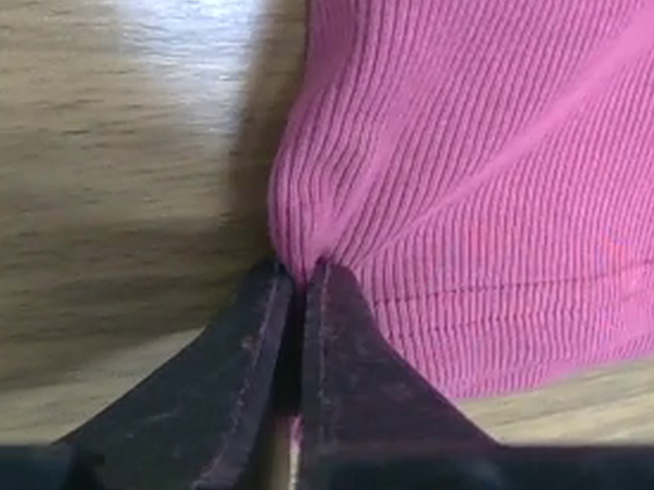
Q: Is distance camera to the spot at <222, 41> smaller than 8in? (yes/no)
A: Yes.
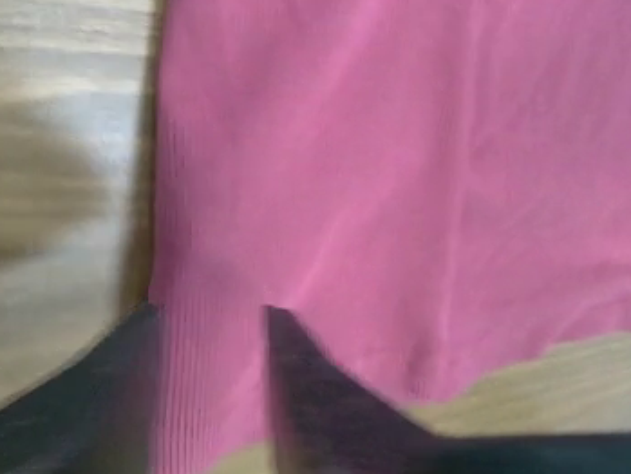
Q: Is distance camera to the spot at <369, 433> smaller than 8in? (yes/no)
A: Yes.
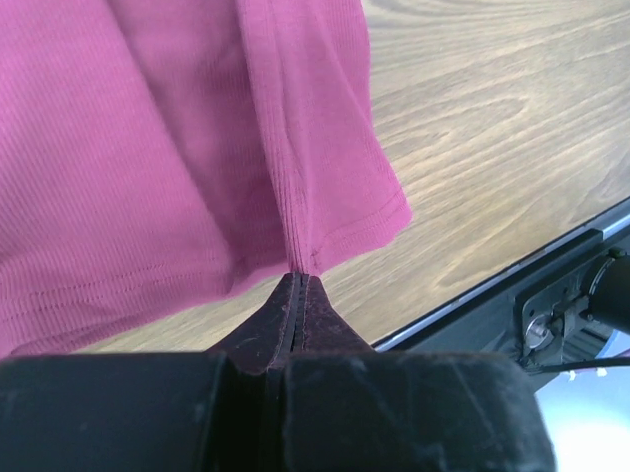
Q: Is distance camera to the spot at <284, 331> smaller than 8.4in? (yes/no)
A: Yes.
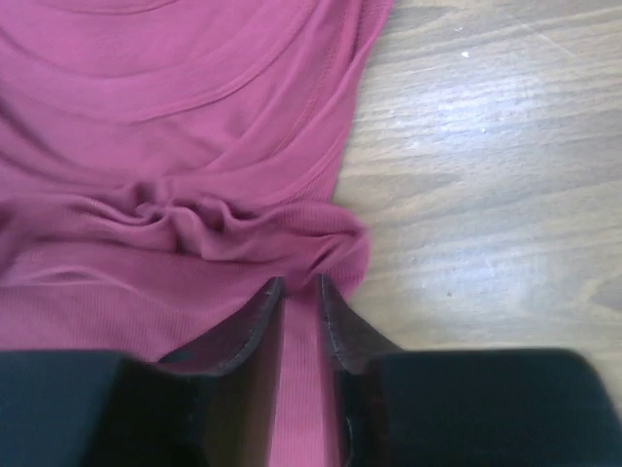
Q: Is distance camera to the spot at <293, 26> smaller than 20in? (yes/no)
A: Yes.
